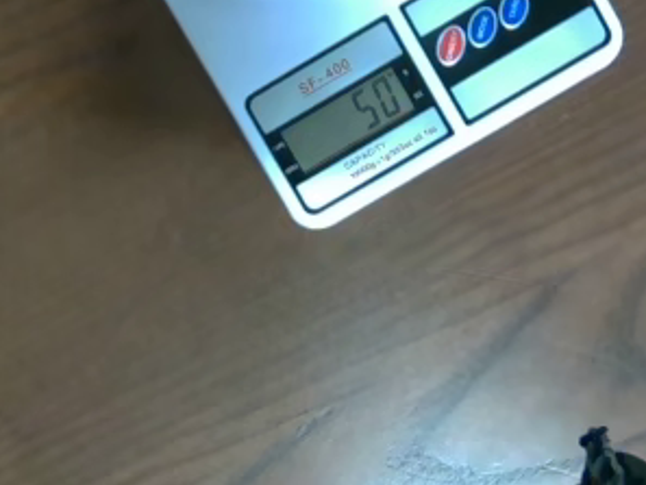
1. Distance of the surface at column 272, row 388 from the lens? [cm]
30.0cm
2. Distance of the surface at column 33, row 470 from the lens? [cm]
29.8cm
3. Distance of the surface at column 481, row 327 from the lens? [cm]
30.2cm
